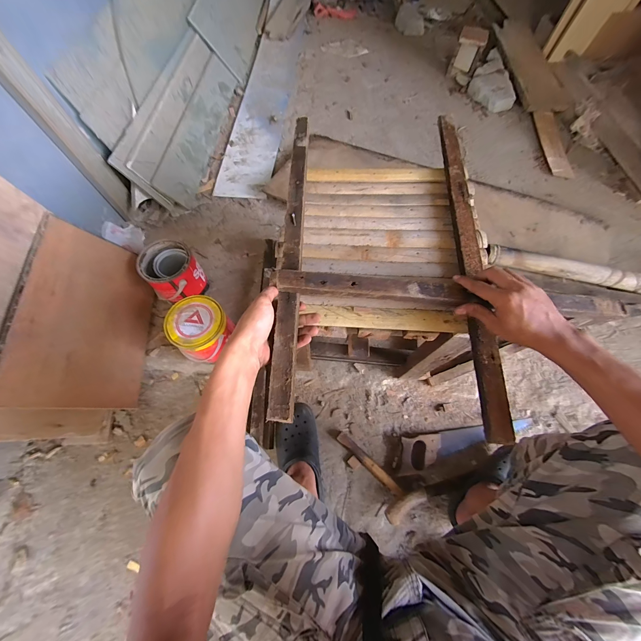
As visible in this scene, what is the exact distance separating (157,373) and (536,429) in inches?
44.94

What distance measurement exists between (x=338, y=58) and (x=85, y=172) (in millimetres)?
1411

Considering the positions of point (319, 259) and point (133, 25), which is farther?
point (133, 25)

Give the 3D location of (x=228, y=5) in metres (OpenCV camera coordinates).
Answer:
(-0.466, -1.588, 1.379)

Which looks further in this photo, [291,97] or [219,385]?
[291,97]

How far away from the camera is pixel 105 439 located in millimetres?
764

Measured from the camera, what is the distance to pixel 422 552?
1.443 ft

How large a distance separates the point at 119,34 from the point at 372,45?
124.9cm

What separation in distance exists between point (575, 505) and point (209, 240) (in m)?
1.13

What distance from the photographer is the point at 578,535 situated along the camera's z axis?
1.063 feet

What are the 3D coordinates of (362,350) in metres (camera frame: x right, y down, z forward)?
(0.110, 0.079, 0.719)

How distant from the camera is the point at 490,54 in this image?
1.37 m

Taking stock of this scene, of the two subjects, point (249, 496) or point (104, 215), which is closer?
point (249, 496)

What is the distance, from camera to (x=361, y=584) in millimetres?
389

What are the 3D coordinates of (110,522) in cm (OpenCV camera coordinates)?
(-54.3, 52.2, 70.7)

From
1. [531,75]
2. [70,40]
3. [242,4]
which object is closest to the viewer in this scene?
[70,40]

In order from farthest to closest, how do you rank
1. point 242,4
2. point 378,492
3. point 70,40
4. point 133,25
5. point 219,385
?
point 242,4
point 133,25
point 70,40
point 378,492
point 219,385

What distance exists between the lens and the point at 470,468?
74.0 centimetres

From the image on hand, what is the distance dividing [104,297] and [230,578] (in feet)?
2.49

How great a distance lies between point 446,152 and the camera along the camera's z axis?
56.4 cm

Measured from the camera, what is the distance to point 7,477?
72.0 cm

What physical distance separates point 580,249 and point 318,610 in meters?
1.27

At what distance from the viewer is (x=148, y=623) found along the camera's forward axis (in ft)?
0.69
